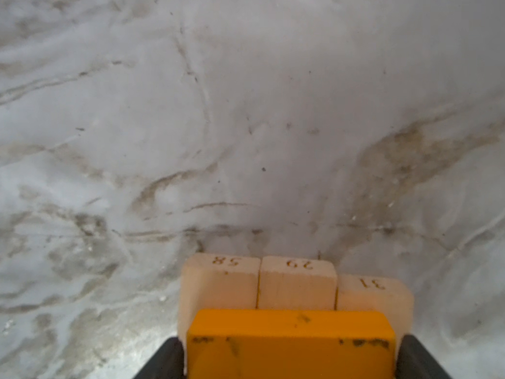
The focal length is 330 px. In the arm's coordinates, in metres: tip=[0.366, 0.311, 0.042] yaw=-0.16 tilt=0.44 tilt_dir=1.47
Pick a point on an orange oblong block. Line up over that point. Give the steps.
Orange oblong block: pixel (290, 373)
Going straight down, the gripper lands at: (287, 357)
Gap right in the image ≈ 0.001 m
Gap up in the image ≈ -0.001 m
Image right, in the arm's axes = (cos(yaw), sin(yaw)) = (cos(-0.16), sin(-0.16)) = (0.987, -0.159)
Image up, in the arm's axes = (-sin(yaw), cos(yaw)) = (0.159, 0.987)
Move = gap right × image right + gap up × image up = 0.001 × (0.987, -0.159) + (-0.001) × (0.159, 0.987) = (0.001, -0.001) m
Goal = tip + move = (0.366, 0.311) + (0.001, -0.001) = (0.367, 0.310) m
Length of the move = √(0.001² + (-0.001)²) = 0.001 m
Lined up to begin with (within 0.02 m)? 0.001 < 0.02, so yes
